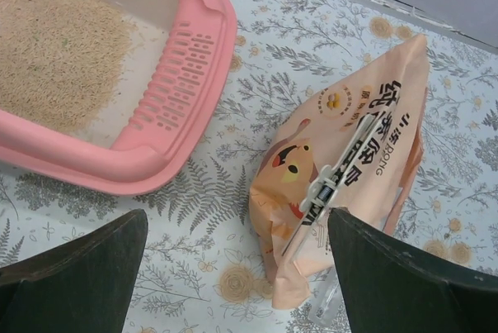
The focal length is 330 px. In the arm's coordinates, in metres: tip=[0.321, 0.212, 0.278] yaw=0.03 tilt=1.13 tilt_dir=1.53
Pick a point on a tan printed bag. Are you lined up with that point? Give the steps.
Tan printed bag: pixel (387, 89)
Where the gripper would land if lowered straight down: (210, 244)
Offset right in the picture ≈ 0.147 m
Offset up in the picture ≈ 0.128 m
Picture right, in the arm's axes = (cos(yaw), sin(yaw)) = (cos(0.03), sin(0.03)) = (1.000, 0.030)
Picture up, in the arm's axes = (-sin(yaw), cos(yaw)) = (-0.030, 1.000)
Move = offset right × picture right + offset up × picture up = 0.147 × (1.000, 0.030) + 0.128 × (-0.030, 1.000) = (0.143, 0.132) m
Target = tip + move = (0.321, 0.212) + (0.143, 0.132) = (0.464, 0.344) m
Distance to move = √(0.143² + 0.132²) = 0.195 m
Lined up (within 0.02 m)? 0.195 ≥ 0.02, so no
